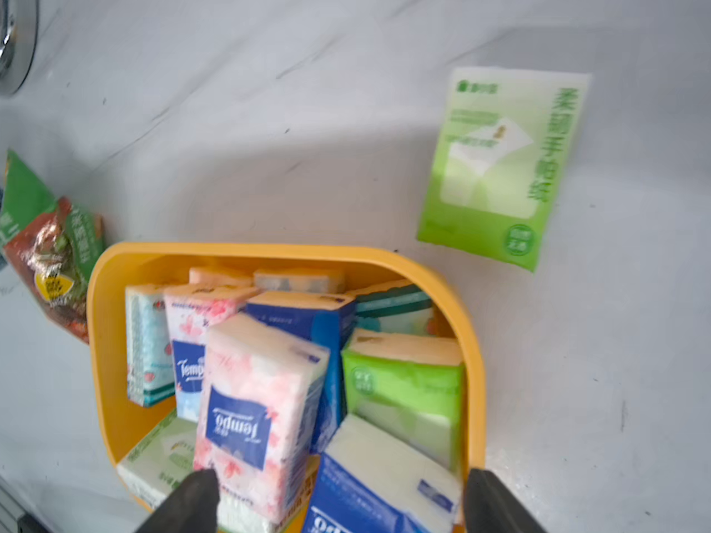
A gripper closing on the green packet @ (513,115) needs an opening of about 0.052 m.
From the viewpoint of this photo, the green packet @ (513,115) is 0.152 m away.
